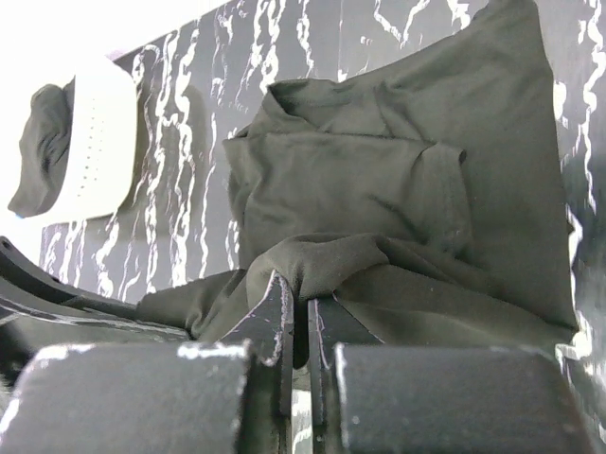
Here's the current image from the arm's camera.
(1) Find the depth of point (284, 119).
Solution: 32.5 cm
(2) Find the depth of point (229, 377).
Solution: 4.0 cm
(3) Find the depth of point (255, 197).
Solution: 33.0 cm
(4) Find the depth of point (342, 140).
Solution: 29.2 cm
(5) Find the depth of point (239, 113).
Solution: 38.3 cm
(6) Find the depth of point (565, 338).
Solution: 20.6 cm
